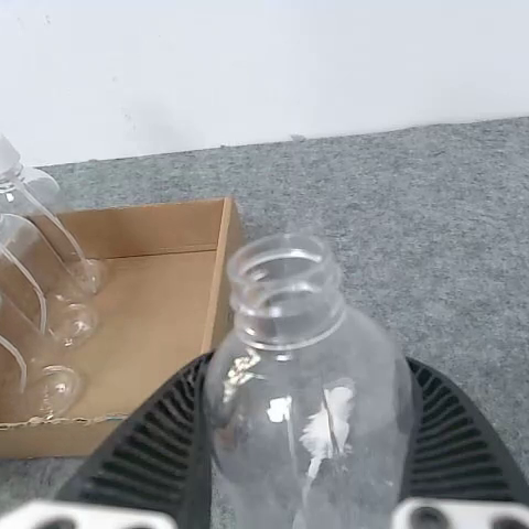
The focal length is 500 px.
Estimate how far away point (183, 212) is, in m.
0.34
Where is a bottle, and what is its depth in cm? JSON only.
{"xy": [308, 385], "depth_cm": 10.1}
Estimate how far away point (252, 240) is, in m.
0.38
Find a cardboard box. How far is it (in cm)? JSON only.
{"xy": [161, 303], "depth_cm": 34.8}
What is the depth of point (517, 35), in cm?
39.9
